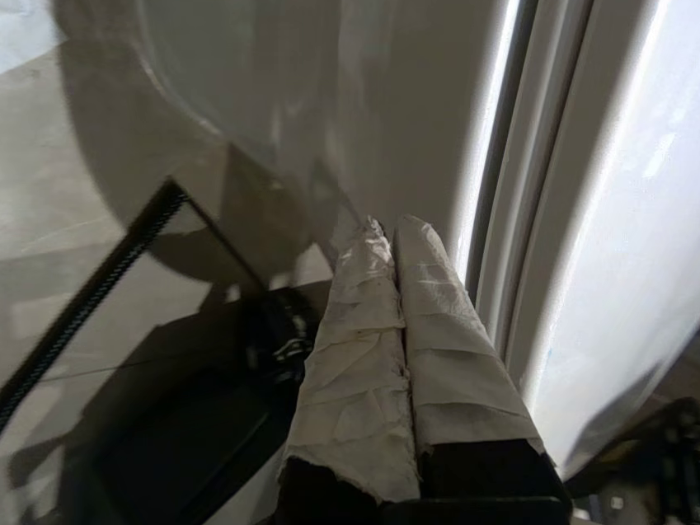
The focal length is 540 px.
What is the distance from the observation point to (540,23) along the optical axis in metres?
0.154

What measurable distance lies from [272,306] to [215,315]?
0.380ft

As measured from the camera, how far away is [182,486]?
48.6 centimetres

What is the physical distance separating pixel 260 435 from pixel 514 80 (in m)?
0.392

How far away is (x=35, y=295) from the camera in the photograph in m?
0.499

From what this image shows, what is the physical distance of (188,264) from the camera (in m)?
0.599

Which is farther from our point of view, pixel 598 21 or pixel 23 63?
pixel 23 63

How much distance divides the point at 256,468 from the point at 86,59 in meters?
0.389

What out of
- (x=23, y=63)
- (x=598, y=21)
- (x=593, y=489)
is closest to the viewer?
(x=598, y=21)

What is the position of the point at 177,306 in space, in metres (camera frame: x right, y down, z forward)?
(-0.198, 0.051, 0.611)

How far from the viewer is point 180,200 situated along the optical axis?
1.851 feet

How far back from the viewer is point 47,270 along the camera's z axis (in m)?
0.500

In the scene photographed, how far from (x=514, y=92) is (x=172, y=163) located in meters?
0.448

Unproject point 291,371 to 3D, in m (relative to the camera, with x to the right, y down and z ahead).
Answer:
(-0.059, 0.108, 0.531)

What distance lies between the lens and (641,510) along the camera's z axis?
59.0 cm

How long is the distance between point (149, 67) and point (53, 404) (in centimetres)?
35.5

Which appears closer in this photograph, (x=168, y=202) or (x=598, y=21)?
(x=598, y=21)

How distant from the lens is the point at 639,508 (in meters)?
0.587

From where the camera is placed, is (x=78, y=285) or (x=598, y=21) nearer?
(x=598, y=21)

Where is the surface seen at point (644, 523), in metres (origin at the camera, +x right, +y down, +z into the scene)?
(0.327, 0.291, 0.597)

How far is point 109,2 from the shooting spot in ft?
1.522

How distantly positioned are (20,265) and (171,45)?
243mm

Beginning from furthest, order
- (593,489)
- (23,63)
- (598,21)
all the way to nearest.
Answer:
(593,489)
(23,63)
(598,21)
